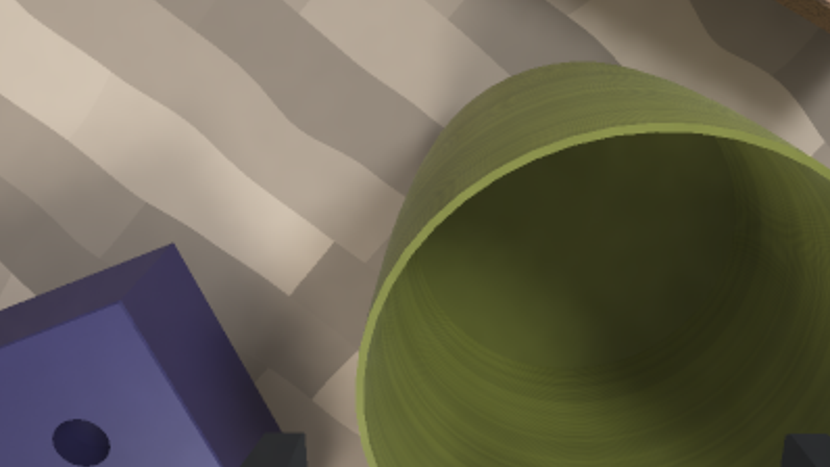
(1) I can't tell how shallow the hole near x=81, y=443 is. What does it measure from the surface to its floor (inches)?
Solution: Roughly 0.3 inches.
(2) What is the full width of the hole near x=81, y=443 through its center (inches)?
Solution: Roughly 0.5 inches.
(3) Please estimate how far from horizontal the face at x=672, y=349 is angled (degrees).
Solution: Roughly 84 deg.
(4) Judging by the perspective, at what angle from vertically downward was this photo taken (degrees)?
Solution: Roughly 21 deg.
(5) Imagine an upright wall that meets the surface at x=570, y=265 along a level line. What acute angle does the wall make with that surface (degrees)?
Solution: Roughly 90 deg.
